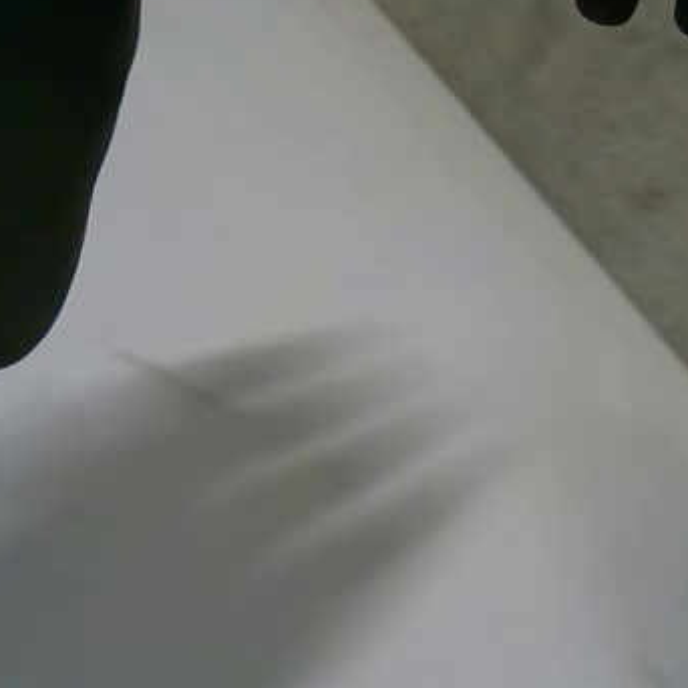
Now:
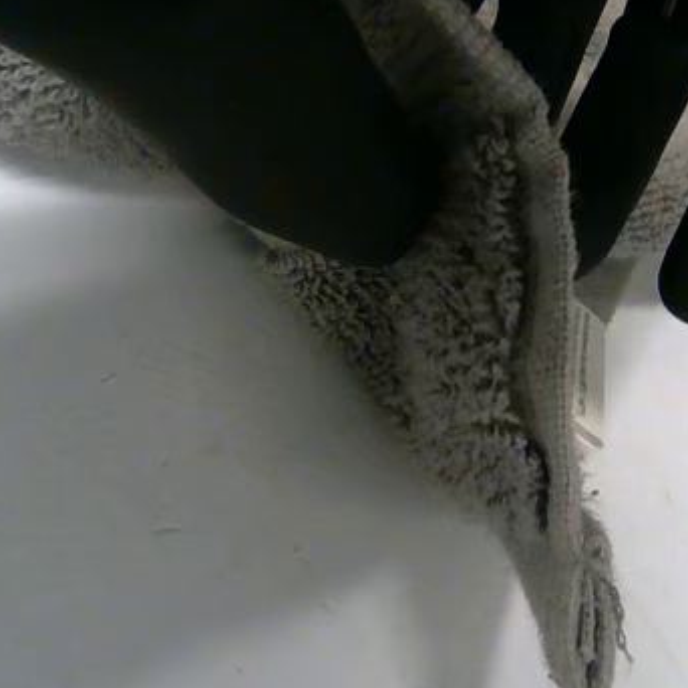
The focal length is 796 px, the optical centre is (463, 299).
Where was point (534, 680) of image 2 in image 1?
out of view
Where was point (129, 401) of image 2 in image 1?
out of view
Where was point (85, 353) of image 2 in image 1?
out of view
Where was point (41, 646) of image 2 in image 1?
out of view
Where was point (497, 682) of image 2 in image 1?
out of view
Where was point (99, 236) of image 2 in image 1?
out of view
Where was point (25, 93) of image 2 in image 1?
out of view
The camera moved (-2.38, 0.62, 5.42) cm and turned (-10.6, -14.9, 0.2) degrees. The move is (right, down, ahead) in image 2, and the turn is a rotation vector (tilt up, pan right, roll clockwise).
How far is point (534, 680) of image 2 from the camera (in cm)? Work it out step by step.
In image 1: out of view, so can't triangulate
Depth by eye ~ 12.9 cm
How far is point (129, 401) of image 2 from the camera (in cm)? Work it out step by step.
In image 1: out of view, so can't triangulate
Depth by eye ~ 11.8 cm
